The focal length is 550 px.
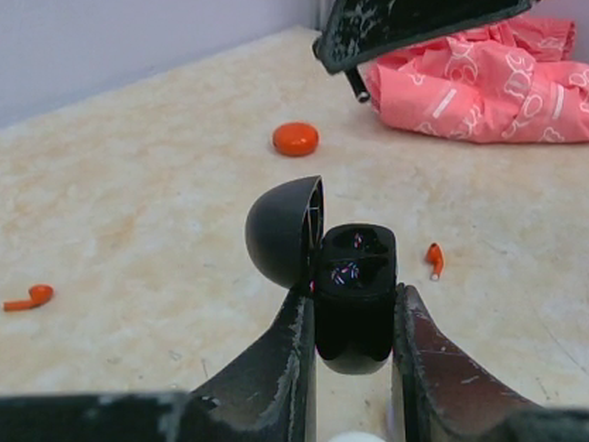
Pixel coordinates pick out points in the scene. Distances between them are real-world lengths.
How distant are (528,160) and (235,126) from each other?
331mm

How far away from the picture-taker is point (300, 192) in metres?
0.141

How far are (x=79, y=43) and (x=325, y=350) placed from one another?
0.649 m

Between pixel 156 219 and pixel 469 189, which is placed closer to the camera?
pixel 156 219

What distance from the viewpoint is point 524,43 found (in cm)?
70.9

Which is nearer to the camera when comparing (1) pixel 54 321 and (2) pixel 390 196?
(1) pixel 54 321

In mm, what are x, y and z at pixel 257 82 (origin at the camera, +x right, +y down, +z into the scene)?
(-47, -183, 743)

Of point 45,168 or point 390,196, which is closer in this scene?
point 390,196

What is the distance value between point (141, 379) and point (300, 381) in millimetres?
297

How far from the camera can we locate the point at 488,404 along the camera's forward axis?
7.1cm

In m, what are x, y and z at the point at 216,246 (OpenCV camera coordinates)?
(-0.063, 0.021, 0.467)

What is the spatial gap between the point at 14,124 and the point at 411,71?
0.453 m

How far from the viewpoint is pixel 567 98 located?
1.899ft

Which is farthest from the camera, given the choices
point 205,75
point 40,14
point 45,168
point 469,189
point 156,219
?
point 205,75

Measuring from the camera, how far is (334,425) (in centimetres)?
32.7

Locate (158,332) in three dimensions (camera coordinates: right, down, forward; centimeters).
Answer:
(-9.2, 7.7, 39.1)

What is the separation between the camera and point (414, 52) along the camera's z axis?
67.7 cm

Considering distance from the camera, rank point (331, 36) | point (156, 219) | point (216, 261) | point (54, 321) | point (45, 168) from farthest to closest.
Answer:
point (45, 168) → point (156, 219) → point (216, 261) → point (54, 321) → point (331, 36)

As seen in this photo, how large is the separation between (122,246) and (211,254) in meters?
0.074

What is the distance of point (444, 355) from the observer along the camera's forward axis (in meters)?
0.093

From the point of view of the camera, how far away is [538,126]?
22.96 inches

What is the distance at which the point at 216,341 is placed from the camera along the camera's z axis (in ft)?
1.256

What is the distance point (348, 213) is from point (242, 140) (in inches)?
6.84
